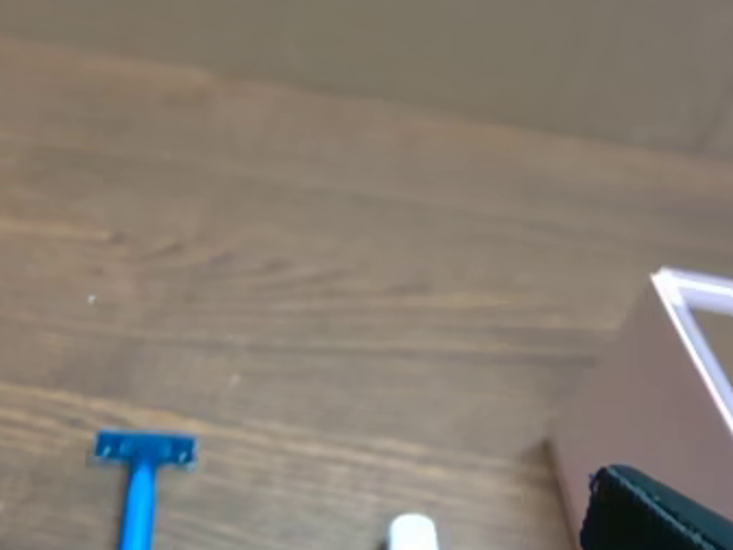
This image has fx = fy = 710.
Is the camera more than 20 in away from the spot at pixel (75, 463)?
no

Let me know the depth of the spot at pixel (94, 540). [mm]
Close to 251 mm.

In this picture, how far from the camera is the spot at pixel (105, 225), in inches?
15.4 in or so.

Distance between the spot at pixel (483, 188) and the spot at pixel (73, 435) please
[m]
approx 0.350 m

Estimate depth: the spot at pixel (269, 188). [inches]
That's 18.3 in.

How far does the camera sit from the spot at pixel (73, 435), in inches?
Looks like 11.1 in.

